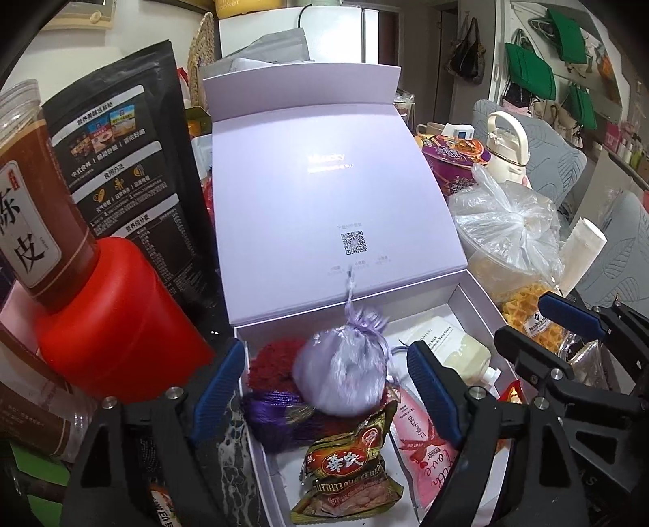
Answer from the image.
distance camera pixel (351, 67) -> approximately 20.6cm
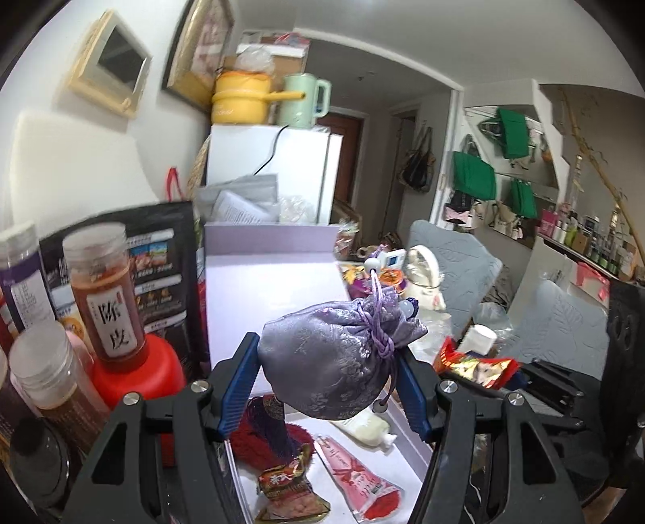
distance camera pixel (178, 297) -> approximately 26.8cm
